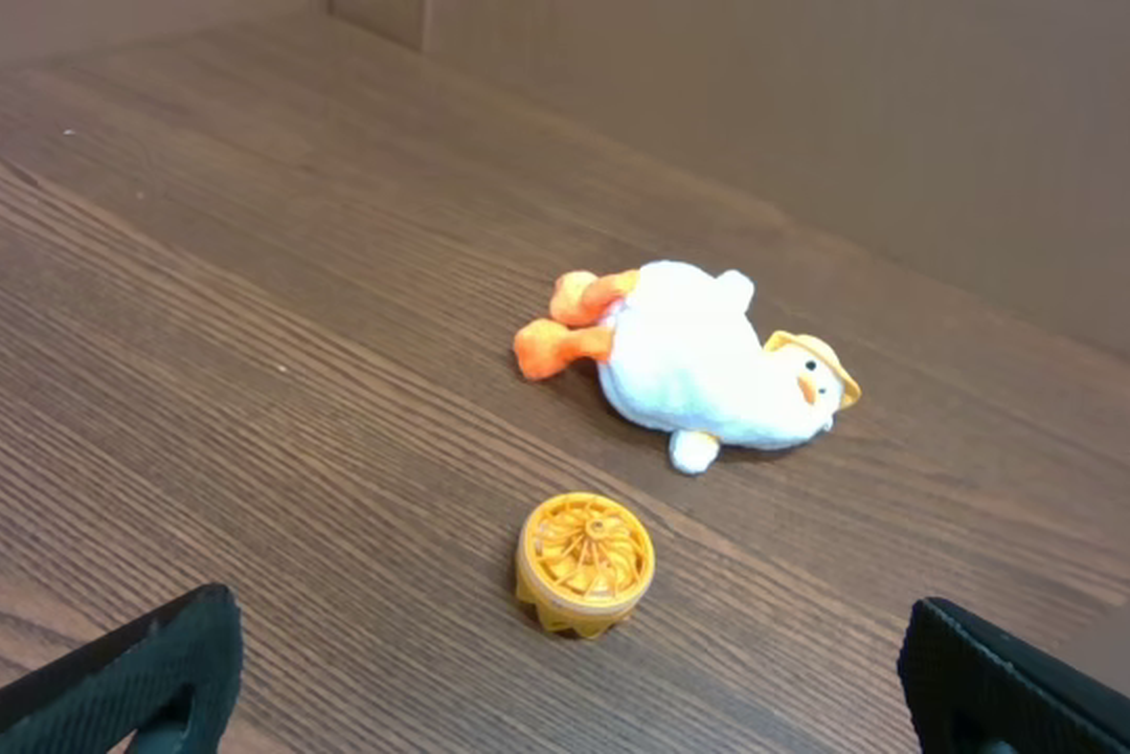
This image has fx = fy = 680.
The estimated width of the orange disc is 51 mm.
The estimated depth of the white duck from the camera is 308 mm.
